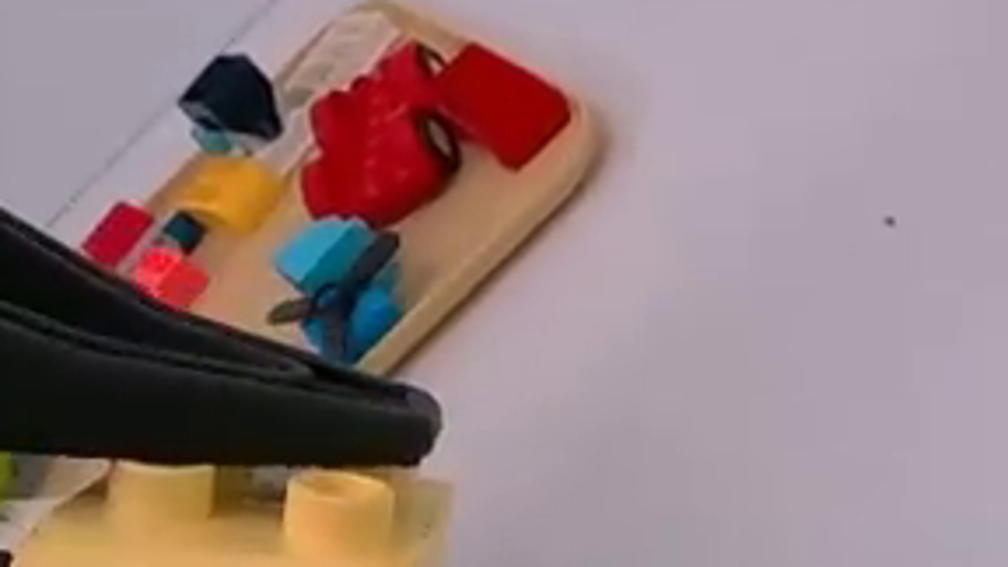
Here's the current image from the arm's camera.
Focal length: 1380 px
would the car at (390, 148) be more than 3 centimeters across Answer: yes
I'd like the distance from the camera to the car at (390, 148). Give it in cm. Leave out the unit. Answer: 53.8
